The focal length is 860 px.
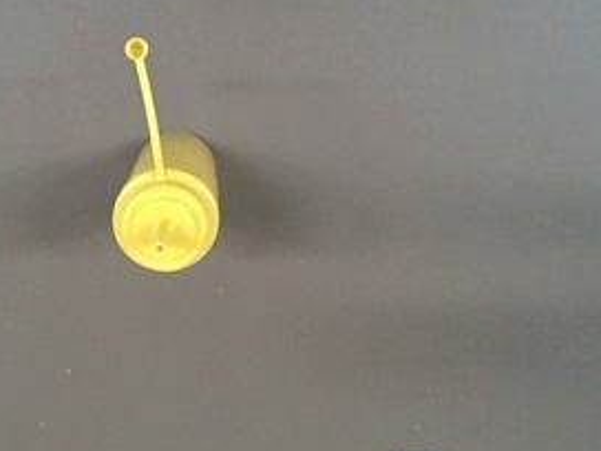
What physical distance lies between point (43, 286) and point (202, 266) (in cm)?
10.0

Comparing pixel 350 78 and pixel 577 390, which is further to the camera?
pixel 577 390

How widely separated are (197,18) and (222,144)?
0.076 m

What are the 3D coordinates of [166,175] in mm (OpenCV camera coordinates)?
(-59, -22, 372)

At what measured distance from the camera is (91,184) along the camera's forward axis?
0.509 meters

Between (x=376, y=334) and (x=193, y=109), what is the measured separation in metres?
0.181

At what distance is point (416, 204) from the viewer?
0.532 meters

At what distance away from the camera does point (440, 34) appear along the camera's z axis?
51.1 cm

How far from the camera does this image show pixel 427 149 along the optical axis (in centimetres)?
52.6

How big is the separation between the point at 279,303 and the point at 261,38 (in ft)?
0.535

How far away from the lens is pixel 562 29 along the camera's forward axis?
1.701 feet

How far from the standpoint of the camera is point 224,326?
1.764ft

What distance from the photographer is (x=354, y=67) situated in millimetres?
510

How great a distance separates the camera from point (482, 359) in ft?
1.836

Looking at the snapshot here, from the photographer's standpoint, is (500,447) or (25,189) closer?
(25,189)

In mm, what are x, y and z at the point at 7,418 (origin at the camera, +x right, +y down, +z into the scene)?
(-187, 123, 538)

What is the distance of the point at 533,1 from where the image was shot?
0.513m

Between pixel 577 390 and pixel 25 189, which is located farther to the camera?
pixel 577 390

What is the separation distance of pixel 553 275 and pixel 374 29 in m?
0.189

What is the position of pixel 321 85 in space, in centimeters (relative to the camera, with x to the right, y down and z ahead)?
(1.2, -8.4, 51.0)

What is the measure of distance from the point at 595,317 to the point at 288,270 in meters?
0.194
